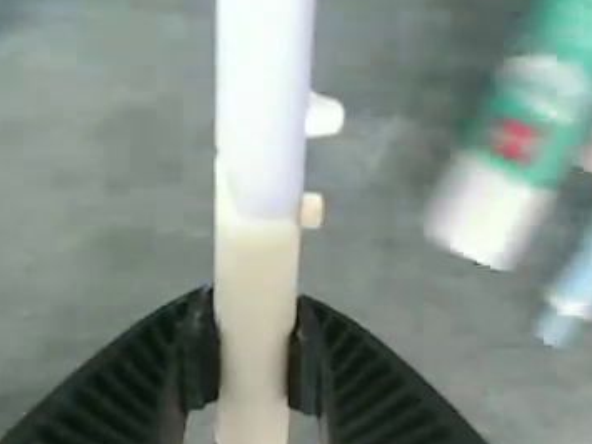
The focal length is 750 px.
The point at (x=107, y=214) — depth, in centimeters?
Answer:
Approx. 18.9 cm
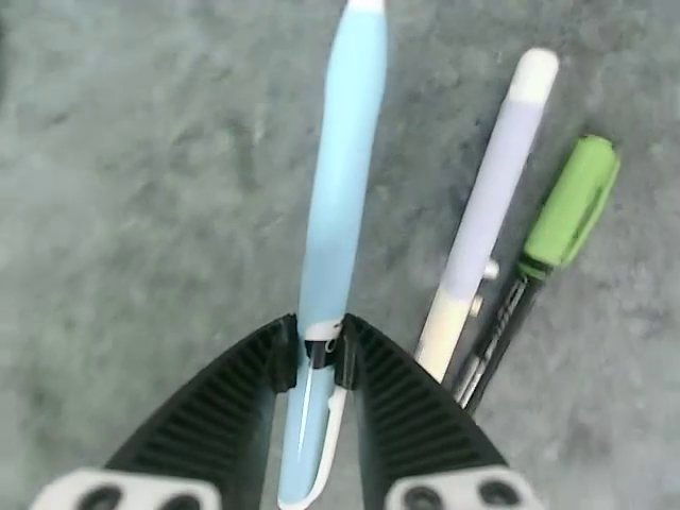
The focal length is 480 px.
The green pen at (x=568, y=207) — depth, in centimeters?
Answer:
Approx. 15.9 cm
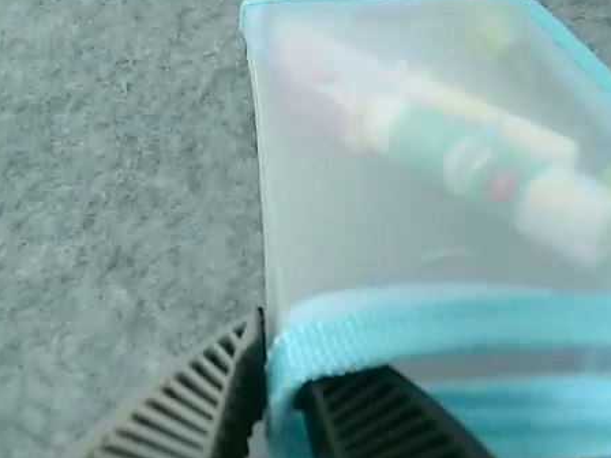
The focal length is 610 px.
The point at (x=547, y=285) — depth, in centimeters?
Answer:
Approx. 18.0 cm
